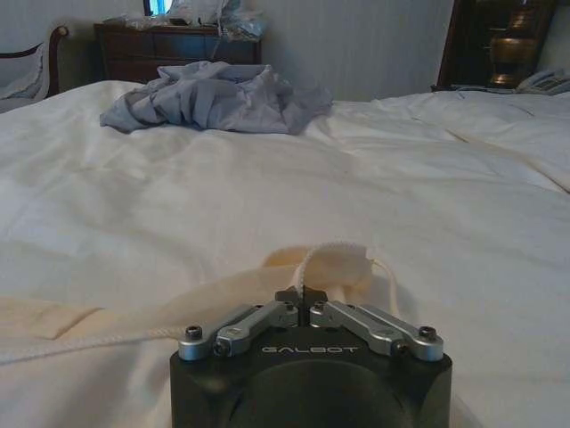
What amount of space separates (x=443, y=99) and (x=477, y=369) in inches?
37.73

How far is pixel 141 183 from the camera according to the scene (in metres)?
0.421

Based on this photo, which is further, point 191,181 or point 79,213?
point 191,181

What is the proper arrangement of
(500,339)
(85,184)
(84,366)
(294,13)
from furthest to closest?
(294,13) → (85,184) → (500,339) → (84,366)

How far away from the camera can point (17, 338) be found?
208 millimetres

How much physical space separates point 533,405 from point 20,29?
3853mm

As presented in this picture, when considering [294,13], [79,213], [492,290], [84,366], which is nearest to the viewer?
[84,366]

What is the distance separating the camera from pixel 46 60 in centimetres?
228.7

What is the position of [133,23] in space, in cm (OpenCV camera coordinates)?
(-103.5, -135.3, 242.3)

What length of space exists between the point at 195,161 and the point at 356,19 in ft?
9.725

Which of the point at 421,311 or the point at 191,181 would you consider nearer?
the point at 421,311

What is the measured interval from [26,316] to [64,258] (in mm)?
63

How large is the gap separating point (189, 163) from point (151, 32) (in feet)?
8.008

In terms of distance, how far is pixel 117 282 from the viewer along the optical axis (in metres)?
0.262

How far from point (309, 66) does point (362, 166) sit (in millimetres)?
2798

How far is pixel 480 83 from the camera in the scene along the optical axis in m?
2.843

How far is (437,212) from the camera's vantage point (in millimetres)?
371

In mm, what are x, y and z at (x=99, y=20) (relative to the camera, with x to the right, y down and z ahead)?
(-1484, -1608, 2826)

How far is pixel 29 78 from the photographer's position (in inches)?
96.03

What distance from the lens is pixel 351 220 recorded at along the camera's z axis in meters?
0.354

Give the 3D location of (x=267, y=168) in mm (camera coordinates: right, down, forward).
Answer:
(-18, -65, 477)

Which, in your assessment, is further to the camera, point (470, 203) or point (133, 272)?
point (470, 203)

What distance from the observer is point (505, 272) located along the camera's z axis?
0.278 meters
